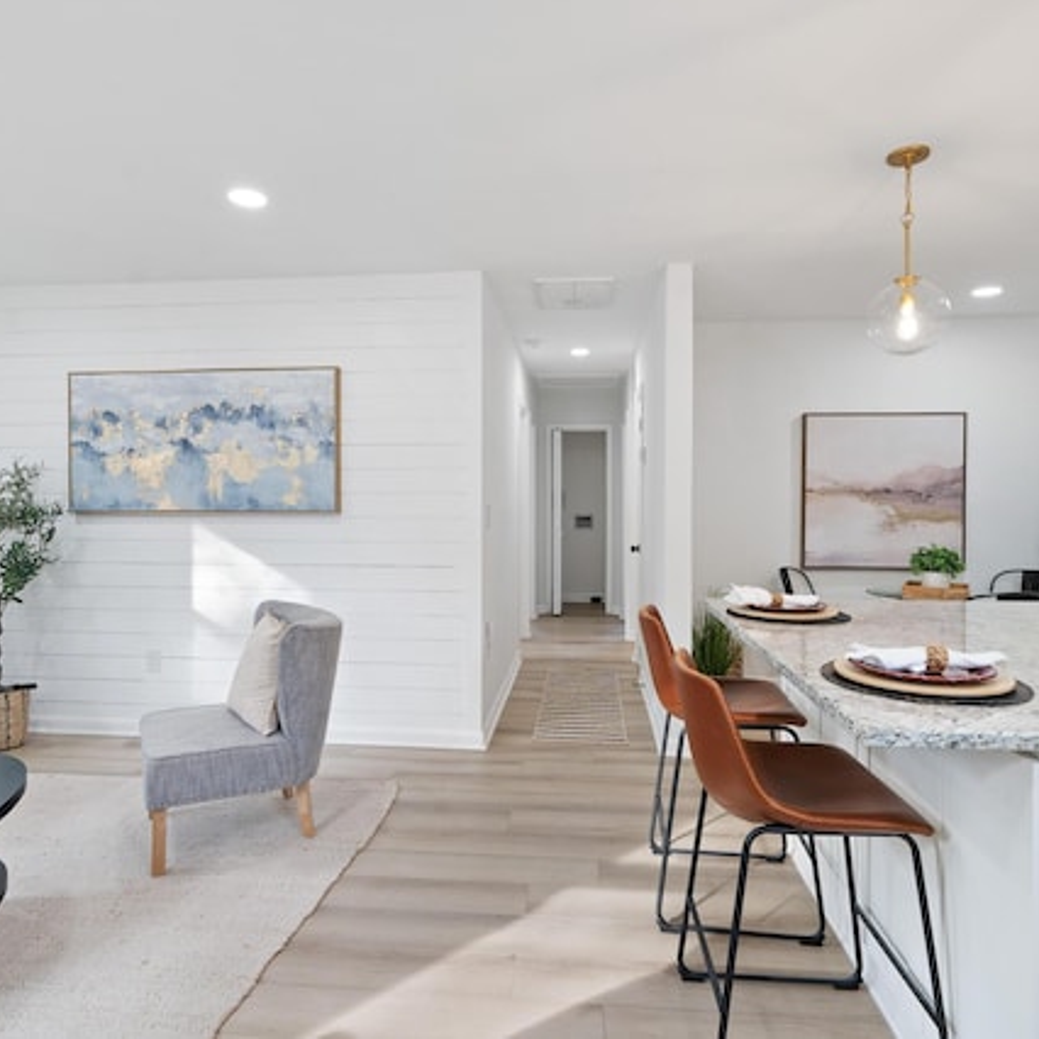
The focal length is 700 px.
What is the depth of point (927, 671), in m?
1.388
